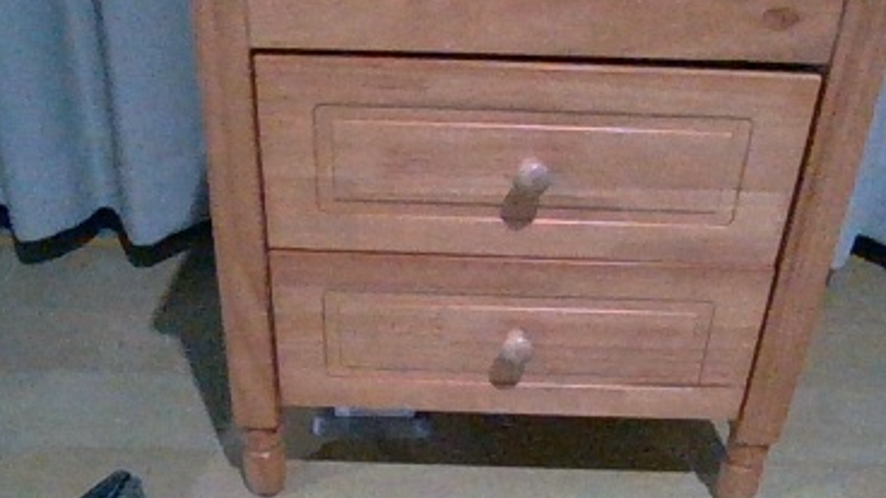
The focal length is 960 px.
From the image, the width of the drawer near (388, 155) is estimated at 135 millimetres.
